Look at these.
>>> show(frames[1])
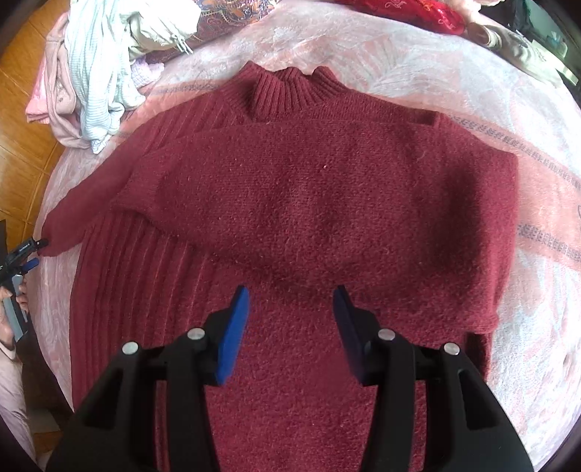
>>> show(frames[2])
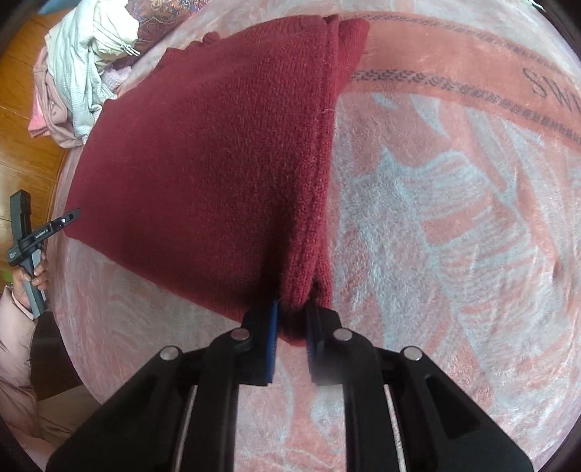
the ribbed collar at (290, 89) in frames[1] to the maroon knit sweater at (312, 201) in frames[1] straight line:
13.8 centimetres
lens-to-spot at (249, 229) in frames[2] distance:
12.9 centimetres
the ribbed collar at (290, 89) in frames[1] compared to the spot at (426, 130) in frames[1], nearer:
The spot at (426, 130) in frames[1]
